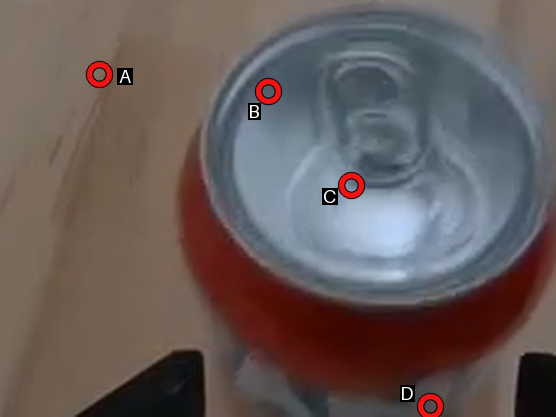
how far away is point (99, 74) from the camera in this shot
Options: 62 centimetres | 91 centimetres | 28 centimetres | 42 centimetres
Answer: 28 centimetres
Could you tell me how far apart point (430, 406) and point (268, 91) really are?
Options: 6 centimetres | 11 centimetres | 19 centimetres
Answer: 6 centimetres
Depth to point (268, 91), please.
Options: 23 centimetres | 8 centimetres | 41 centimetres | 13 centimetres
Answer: 13 centimetres
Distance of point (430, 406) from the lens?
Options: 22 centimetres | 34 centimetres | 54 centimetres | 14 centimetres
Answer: 14 centimetres
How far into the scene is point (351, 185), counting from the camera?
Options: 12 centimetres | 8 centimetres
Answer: 12 centimetres
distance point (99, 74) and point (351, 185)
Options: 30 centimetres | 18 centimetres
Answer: 18 centimetres
